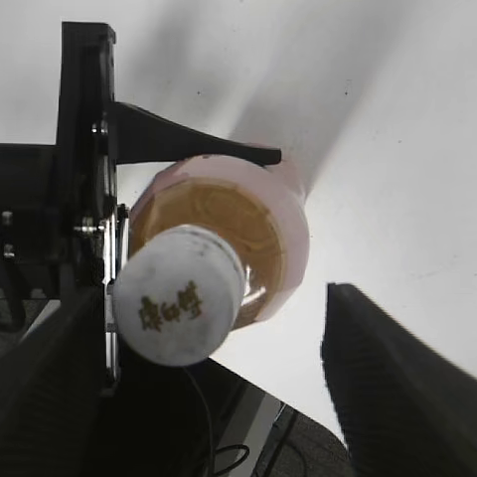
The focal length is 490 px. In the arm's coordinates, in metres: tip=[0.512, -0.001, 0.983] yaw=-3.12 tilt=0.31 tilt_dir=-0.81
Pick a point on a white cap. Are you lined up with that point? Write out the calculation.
White cap: pixel (179, 290)
Where the gripper would land: (215, 322)
Gap right in the image ≈ -0.006 m
Gap up in the image ≈ 0.012 m
Image right, in the arm's axes = (cos(yaw), sin(yaw)) = (cos(-3.12), sin(-3.12)) = (-1.000, -0.022)
Image up, in the arm's axes = (-sin(yaw), cos(yaw)) = (0.022, -1.000)
Move = gap right · image right + gap up · image up = -0.006 · (-1.000, -0.022) + 0.012 · (0.022, -1.000) = (0.006, -0.012) m
New position = tip + move = (0.512, -0.001) + (0.006, -0.012) = (0.518, -0.013) m
Distance to move = √(0.006² + (-0.012)²) = 0.013 m
Lined up (within 0.02 m)? 0.013 < 0.02, so yes
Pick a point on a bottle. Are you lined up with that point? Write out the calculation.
Bottle: pixel (238, 219)
Where the gripper would land: (215, 322)
Gap right in the image ≈ 0.001 m
Gap up in the image ≈ 0.021 m
Image right, in the arm's axes = (cos(yaw), sin(yaw)) = (cos(-3.12), sin(-3.12)) = (-1.000, -0.022)
Image up, in the arm's axes = (-sin(yaw), cos(yaw)) = (0.022, -1.000)
Move = gap right · image right + gap up · image up = 0.001 · (-1.000, -0.022) + 0.021 · (0.022, -1.000) = (-0.001, -0.021) m
New position = tip + move = (0.512, -0.001) + (-0.001, -0.021) = (0.511, -0.022) m
Distance to move = √((-0.001)² + (-0.021)²) = 0.021 m
Lined up (within 0.02 m)? 0.021 ≥ 0.02, so no
